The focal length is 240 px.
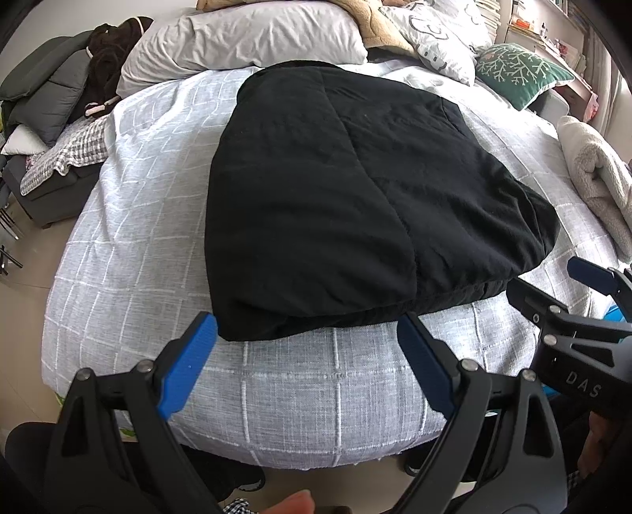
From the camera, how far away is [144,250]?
242 millimetres

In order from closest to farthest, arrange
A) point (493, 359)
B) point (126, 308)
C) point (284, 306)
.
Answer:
point (284, 306)
point (493, 359)
point (126, 308)

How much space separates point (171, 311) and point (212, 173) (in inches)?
5.25

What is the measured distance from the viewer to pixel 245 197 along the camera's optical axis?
0.152 m

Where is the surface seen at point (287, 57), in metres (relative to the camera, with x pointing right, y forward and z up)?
(-0.054, 0.493, 0.523)

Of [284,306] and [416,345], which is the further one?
[284,306]

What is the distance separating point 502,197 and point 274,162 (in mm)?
190

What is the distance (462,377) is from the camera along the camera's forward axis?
61mm

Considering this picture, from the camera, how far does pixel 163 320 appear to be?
0.643 feet

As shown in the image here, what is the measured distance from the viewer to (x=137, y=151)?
38.4 cm

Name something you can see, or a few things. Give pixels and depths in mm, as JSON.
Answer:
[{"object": "large black garment", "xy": [355, 206], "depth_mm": 141}, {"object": "grey checked bed cover", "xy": [336, 395], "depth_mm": 159}]

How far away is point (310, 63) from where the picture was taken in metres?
0.292

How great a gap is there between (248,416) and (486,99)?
811 mm

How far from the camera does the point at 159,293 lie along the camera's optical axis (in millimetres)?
212

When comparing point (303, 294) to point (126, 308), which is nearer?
point (303, 294)

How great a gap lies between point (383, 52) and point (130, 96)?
83.9 cm

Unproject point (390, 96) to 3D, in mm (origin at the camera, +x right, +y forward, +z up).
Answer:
(95, 225, 180)

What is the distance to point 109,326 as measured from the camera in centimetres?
19.1
